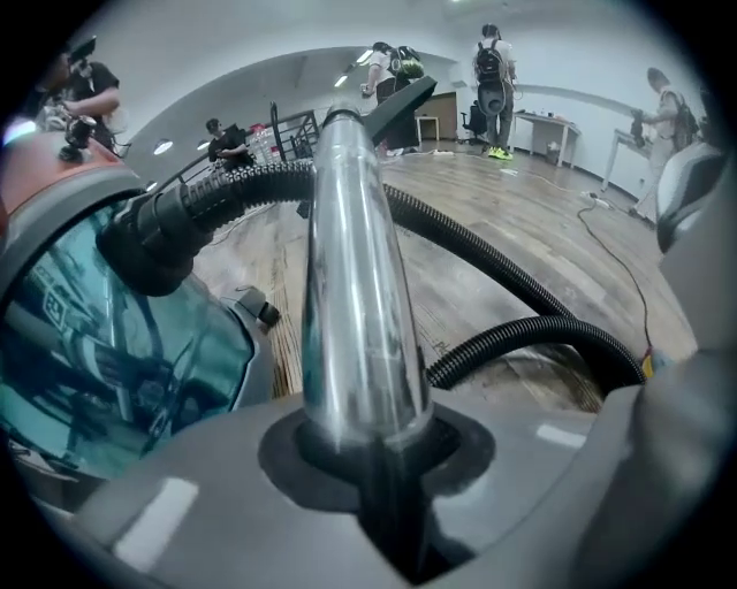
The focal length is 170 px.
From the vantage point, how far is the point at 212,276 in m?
0.561

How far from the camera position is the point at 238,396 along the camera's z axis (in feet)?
0.507

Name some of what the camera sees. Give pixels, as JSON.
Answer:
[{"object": "metal wand", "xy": [351, 287]}, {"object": "vacuum", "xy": [104, 356]}]

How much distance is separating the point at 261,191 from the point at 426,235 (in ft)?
0.593

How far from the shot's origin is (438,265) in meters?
0.373

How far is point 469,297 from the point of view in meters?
0.301

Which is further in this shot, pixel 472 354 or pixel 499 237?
pixel 499 237

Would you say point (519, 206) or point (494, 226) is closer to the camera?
point (494, 226)

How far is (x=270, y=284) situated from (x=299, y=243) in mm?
205

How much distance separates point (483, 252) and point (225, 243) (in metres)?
1.161

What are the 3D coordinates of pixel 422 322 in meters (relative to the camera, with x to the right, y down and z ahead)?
(0.086, 0.044, 0.285)

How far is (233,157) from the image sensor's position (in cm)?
154.4

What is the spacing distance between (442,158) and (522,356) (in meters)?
2.000

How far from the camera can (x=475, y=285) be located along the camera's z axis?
316mm

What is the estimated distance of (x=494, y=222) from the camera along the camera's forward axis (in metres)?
0.469

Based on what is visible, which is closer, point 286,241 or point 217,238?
point 286,241

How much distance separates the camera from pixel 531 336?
0.195 meters

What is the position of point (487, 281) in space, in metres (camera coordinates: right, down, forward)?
(0.240, -0.032, 0.318)
